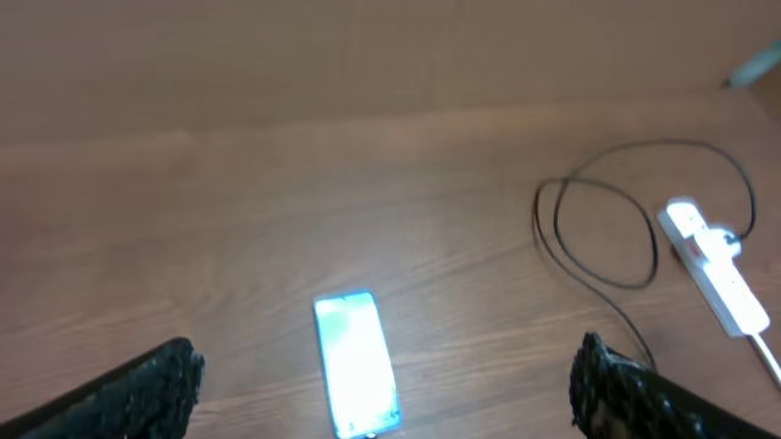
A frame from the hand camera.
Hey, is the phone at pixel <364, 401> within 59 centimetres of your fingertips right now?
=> Yep.
